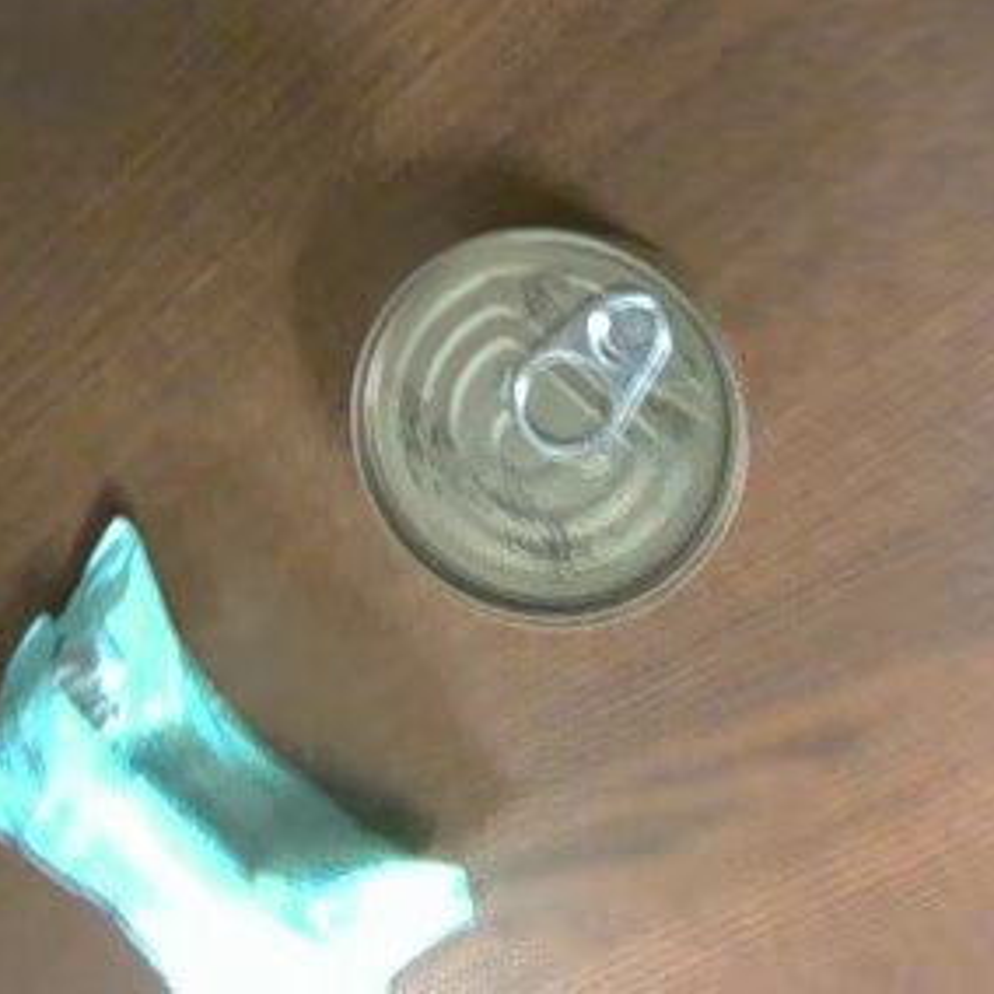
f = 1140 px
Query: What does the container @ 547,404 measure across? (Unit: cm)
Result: 7.6 cm
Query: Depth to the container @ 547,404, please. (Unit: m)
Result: 0.215 m
